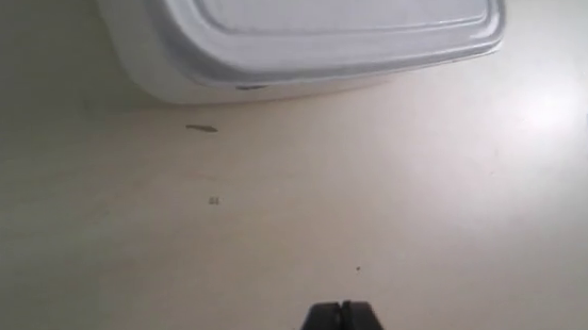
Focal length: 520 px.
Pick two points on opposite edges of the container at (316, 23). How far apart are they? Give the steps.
Real size ≈ 18.2 cm
Edges: (111, 37), (502, 37)
Size in the image = 502 - 111 = 391 px
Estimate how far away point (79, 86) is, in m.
0.202
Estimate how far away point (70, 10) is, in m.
0.204
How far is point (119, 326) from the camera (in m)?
0.199
